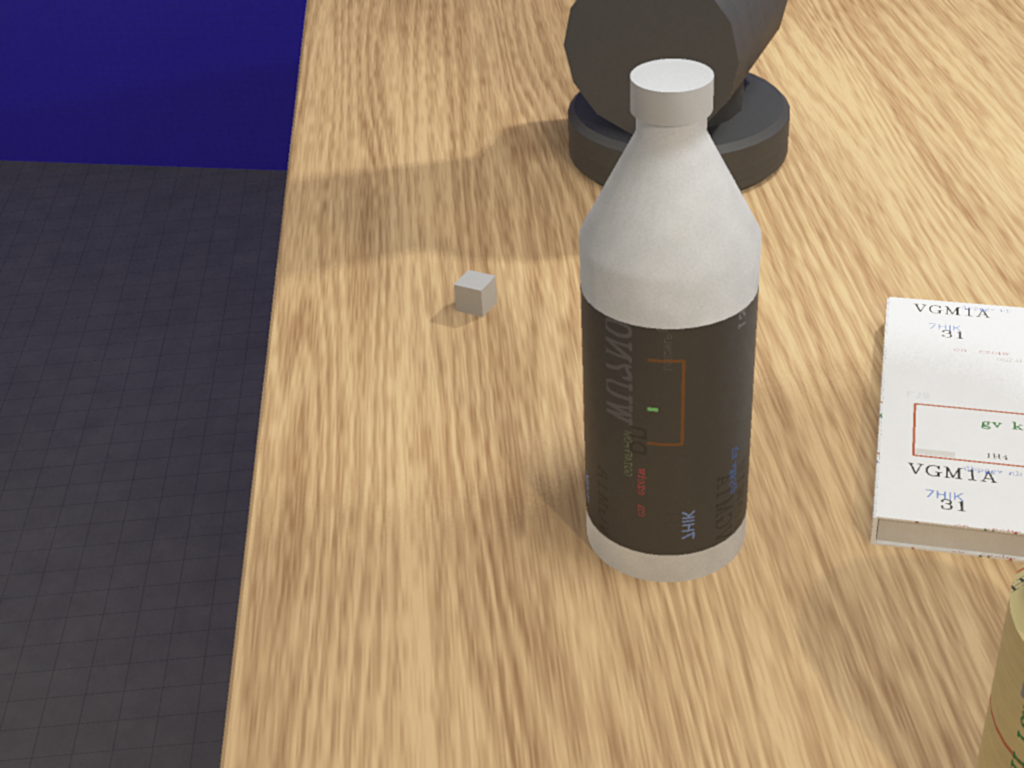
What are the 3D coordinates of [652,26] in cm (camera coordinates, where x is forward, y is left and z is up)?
(84.9, -8.2, 20.8)

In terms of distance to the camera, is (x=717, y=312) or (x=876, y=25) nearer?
(x=717, y=312)

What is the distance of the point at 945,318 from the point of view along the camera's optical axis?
748 mm

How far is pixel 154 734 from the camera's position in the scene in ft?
5.932

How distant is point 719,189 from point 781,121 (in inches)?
15.50

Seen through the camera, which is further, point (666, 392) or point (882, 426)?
point (882, 426)

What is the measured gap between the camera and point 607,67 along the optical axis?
875 millimetres

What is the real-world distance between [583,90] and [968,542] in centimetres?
39.4

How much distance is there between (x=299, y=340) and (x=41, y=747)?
1.207 meters

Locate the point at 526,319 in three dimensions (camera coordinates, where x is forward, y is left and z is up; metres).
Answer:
(0.797, -0.008, 0.035)

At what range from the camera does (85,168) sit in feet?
10.289

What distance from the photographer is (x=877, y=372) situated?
0.739m

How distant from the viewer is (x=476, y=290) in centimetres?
79.3

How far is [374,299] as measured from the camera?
0.822 m

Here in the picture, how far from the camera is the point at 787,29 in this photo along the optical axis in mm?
1118

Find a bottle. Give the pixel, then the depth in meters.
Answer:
(668, 339), 0.550 meters

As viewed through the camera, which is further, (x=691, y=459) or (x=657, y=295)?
(x=691, y=459)

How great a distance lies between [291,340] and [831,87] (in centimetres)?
45.6
